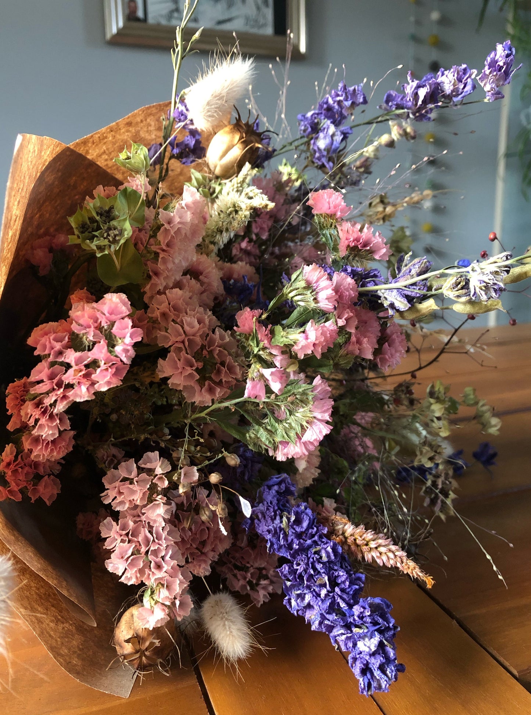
depth check: the pink dried flower cluster at pixel (158, 536) beyond the point at (223, 76)?
Answer:
no
Does the pink statice flower at pixel (194, 348) or the dried seed pod at pixel (233, 148) sit farther from the camera?
Answer:
The dried seed pod, I'd say.
Given the point at (417, 599) and the point at (332, 608), return the one closer to the camera.
Answer:
The point at (332, 608), it seems.
Tell me the distance between the camera and the point at (157, 113).
Answer:
Roughly 33.8 cm from the viewpoint.
Quick check: how far is the point at (223, 76) from the pink statice flower at pixel (194, 348)?
Answer:
Roughly 13.8 cm in a straight line.
Roughly how far is the pink dried flower cluster at pixel (158, 536) from the dried seed pod at pixel (233, 148) in the actual scene?
Answer:
The distance is about 17.6 cm.
